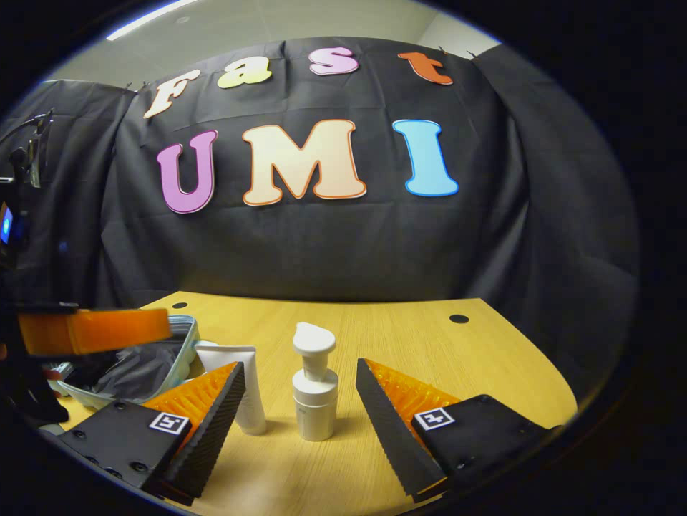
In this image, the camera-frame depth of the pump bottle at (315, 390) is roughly 17cm.
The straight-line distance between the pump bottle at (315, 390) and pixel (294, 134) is 75cm.
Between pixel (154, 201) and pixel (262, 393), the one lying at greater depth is pixel (154, 201).
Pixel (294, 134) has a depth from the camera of 63cm.
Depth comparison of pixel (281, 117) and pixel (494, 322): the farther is pixel (281, 117).
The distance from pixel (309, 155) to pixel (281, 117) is 22cm.
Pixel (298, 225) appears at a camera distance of 65cm.
